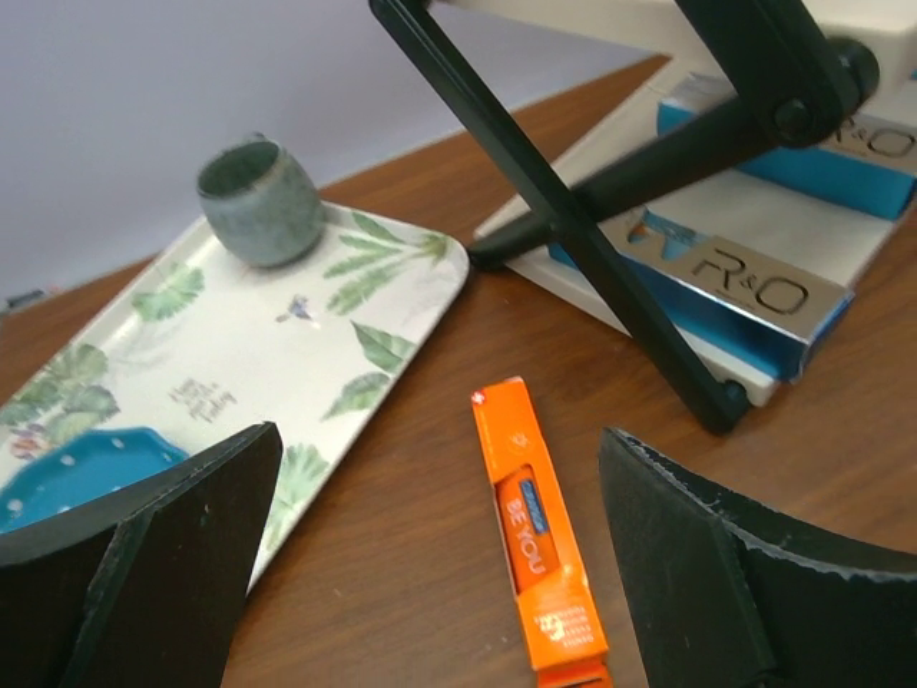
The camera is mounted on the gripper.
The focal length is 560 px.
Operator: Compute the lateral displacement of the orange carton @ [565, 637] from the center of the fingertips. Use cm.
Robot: Right: 5.5 centimetres.
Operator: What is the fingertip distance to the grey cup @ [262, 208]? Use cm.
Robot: 36.8 centimetres.
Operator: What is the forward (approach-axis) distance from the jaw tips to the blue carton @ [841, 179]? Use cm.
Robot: 25.2 centimetres.
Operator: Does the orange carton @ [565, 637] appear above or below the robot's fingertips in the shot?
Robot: Below.
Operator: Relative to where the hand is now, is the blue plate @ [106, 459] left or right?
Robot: Left.
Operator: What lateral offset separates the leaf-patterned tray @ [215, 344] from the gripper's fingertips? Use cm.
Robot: Left: 20.3 centimetres.
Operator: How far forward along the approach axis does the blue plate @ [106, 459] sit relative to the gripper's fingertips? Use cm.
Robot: 13.1 centimetres.
